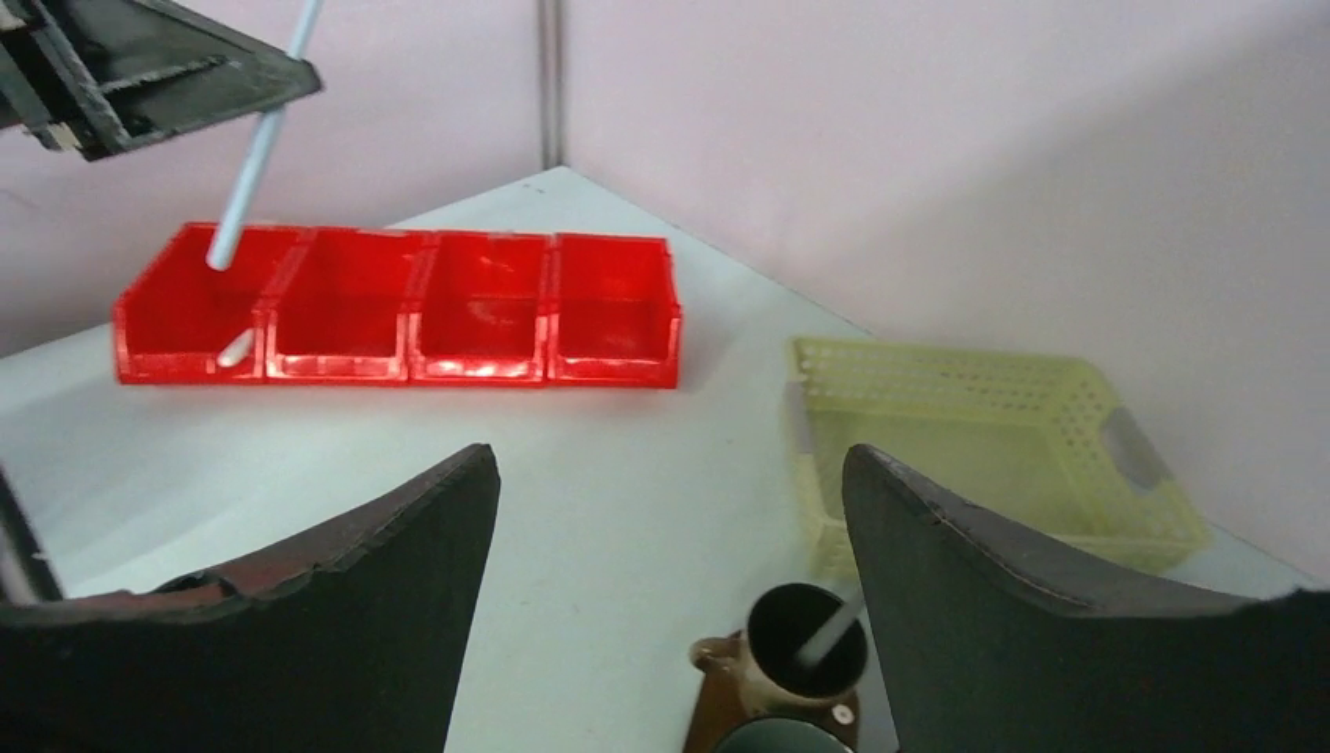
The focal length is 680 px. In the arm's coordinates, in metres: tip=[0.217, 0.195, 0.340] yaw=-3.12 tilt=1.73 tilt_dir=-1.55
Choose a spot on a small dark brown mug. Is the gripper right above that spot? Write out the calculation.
Small dark brown mug: at (803, 626)
Spot straight below the gripper: below the picture
Offset right in the picture ≈ 0.092 m
Offset up in the picture ≈ 0.095 m
Picture right, in the arm's axes = (cos(yaw), sin(yaw)) = (cos(-3.12), sin(-3.12)) = (-1.000, -0.022)
Picture up, in the arm's axes = (-sin(yaw), cos(yaw)) = (0.022, -1.000)
Move = offset right × picture right + offset up × picture up = 0.092 × (-1.000, -0.022) + 0.095 × (0.022, -1.000) = (-0.090, -0.097) m
Target = tip + move = (0.217, 0.195) + (-0.090, -0.097) = (0.127, 0.098) m
Length of the move = √((-0.090)² + (-0.097)²) = 0.132 m
Lined up (within 0.02 m)? 0.132 ≥ 0.02, so no
